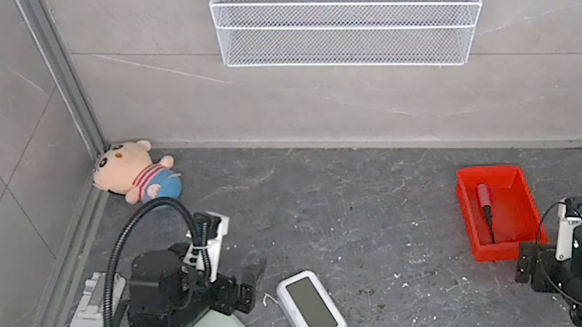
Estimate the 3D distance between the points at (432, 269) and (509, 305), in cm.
15.0
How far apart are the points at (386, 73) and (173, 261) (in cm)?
64.2
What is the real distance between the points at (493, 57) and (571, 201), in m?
0.423
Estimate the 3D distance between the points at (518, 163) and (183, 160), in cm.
74.6
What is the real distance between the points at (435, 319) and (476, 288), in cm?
10.2
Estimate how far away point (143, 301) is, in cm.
65.4
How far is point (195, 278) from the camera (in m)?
0.758
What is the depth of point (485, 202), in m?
1.113
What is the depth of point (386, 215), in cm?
111.5
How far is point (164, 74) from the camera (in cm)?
112.1
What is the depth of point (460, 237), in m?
1.083
